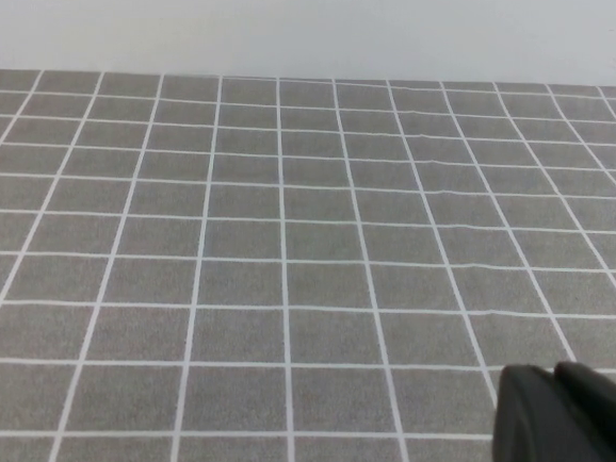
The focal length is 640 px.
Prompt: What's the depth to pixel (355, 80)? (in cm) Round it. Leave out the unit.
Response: 58

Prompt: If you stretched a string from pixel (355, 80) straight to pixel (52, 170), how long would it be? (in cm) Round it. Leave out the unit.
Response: 28

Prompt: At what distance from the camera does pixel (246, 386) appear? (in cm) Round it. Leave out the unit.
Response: 29

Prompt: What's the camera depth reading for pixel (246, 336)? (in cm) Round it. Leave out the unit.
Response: 32

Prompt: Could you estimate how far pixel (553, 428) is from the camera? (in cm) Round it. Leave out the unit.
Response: 9

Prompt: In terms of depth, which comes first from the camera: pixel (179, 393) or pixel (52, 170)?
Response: pixel (179, 393)

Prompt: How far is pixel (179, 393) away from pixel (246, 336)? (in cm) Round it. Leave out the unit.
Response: 5

